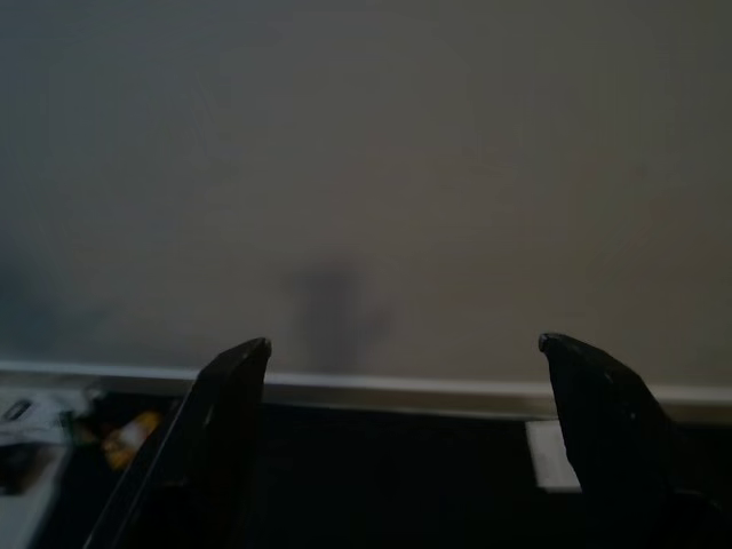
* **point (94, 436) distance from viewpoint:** 83.1 centimeters
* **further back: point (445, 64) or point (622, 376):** point (445, 64)
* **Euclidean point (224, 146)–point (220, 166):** 2.4 centimeters
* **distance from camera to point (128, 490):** 6.7 centimeters
